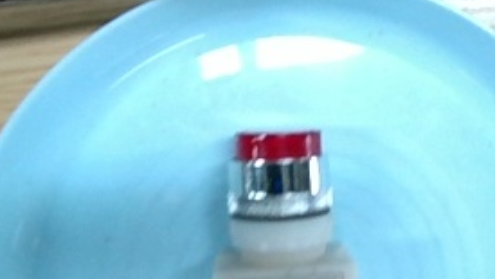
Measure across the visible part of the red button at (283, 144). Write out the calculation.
Actual size ≈ 2.3 cm
Edge pixels: (236, 147), (320, 143)
Size in pixels = √((320 − 236)² + (147 − 143)²) = 84 px
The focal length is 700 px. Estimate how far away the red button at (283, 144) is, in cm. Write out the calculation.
Distance from the camera = focal length × actual size / size in pixels = 700 × 2.3 / 84 = 19.2 cm
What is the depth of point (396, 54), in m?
0.203
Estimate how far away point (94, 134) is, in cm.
19.3
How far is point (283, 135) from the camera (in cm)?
19.1
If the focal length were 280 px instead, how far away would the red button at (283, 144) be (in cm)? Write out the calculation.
Distance from the camera = focal length × actual size / size in pixels = 280 × 2.3 / 84 = 7.7 cm
